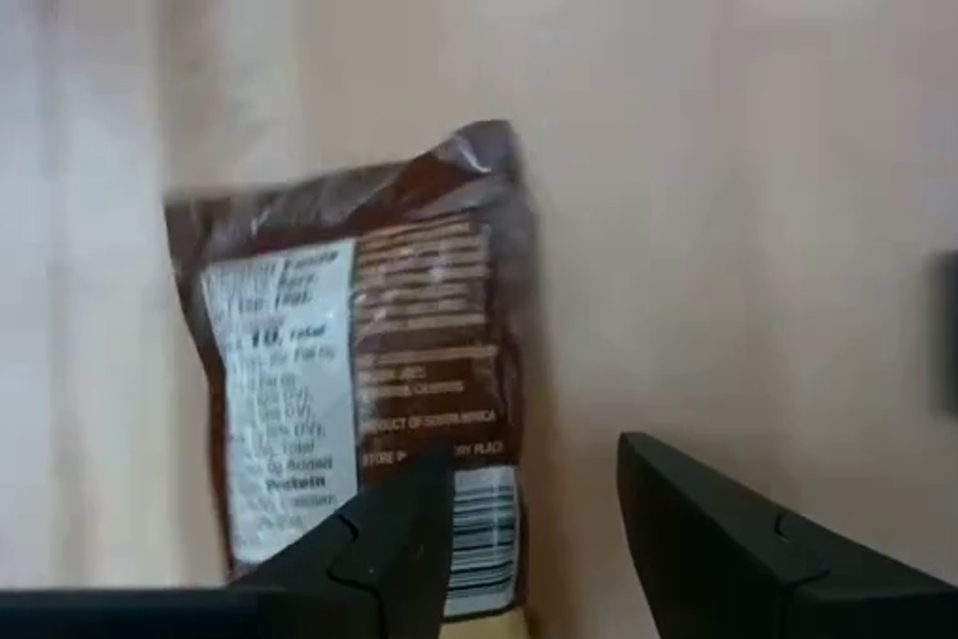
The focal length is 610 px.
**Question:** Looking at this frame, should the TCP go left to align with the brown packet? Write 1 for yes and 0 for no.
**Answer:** 1

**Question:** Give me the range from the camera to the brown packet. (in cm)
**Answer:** 11.7 cm

